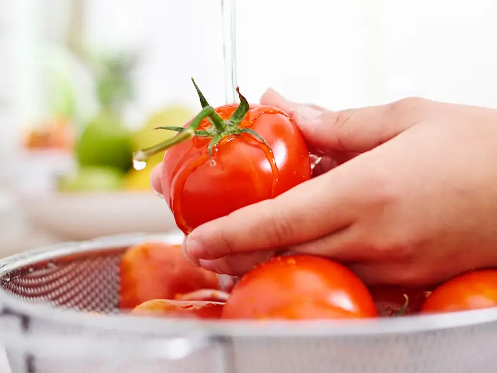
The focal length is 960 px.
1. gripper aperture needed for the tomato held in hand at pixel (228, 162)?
Maybe 0.073 m.
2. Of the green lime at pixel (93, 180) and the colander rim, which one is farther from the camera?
Looks like the green lime.
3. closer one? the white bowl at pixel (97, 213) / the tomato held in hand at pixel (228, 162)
Going with the tomato held in hand.
